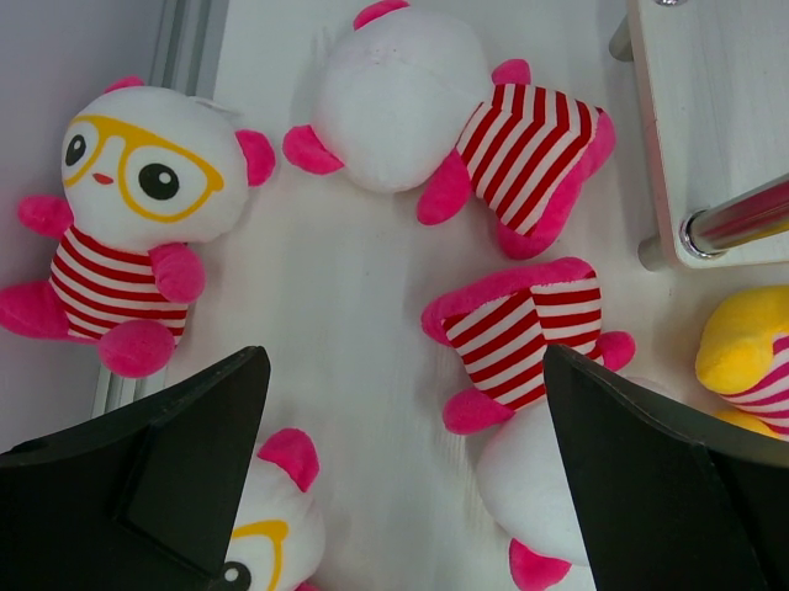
[INFO] the yellow stuffed toy at 744,351 vs the metal leg at 620,46 closer to fingers: the yellow stuffed toy
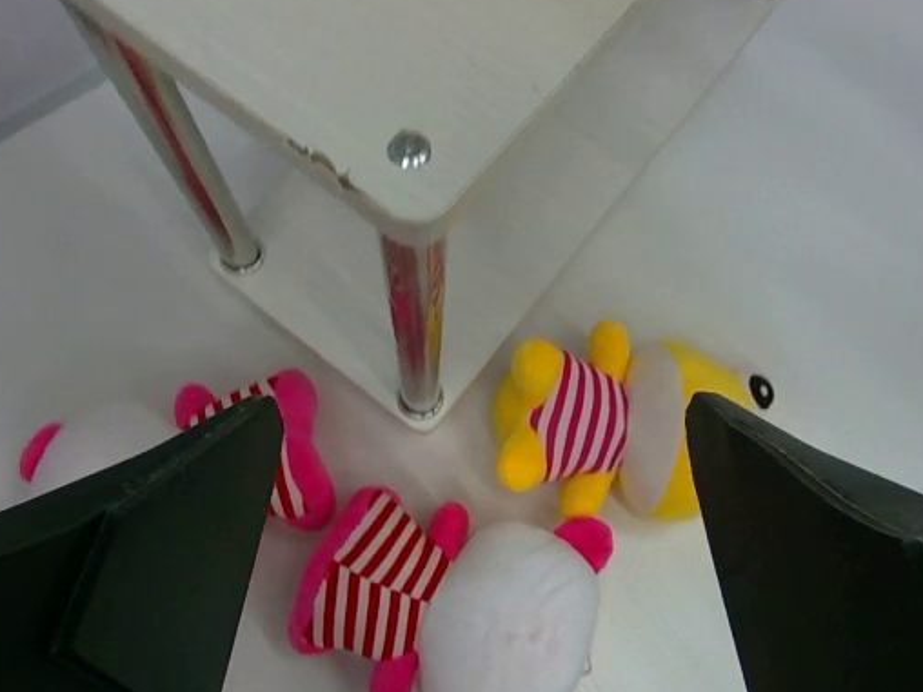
[INFO] the metal leg at 149,93 vs the yellow stuffed toy at 598,420 closer to fingers: the metal leg
